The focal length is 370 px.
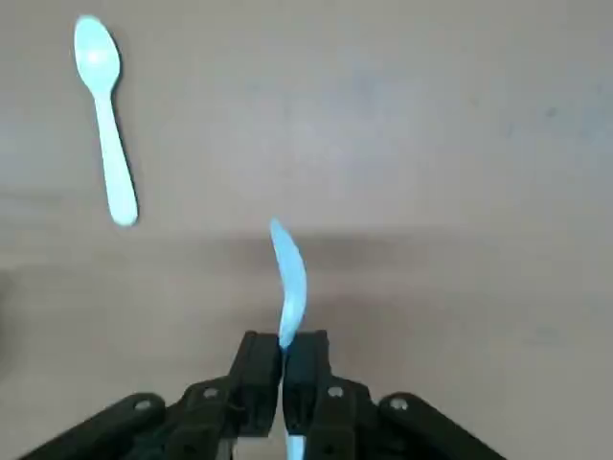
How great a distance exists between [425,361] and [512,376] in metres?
0.079

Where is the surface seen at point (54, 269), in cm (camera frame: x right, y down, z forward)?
(-21.8, 3.1, 31.4)

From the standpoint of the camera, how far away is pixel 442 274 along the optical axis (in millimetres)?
312

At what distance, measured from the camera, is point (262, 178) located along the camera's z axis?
0.302 metres

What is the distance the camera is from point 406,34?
287mm

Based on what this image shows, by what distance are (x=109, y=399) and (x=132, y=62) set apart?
0.289 m

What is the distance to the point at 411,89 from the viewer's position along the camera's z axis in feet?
0.959

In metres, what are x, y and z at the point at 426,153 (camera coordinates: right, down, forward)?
(0.095, -0.065, 0.299)

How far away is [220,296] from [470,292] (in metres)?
0.213

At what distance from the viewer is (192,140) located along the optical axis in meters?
0.298

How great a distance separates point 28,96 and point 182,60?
5.05 inches

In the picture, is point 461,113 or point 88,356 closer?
point 461,113

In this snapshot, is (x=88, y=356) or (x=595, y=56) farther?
(x=88, y=356)

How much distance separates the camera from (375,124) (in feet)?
0.972

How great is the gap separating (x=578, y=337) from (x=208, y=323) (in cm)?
32.2

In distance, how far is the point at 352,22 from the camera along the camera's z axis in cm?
28.6

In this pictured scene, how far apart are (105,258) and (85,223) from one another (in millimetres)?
33

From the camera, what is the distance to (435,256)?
0.310 metres

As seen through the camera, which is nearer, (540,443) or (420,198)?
(420,198)

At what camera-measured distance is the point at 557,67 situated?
290 millimetres

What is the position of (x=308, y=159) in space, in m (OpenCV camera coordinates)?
(0.000, -0.060, 0.300)
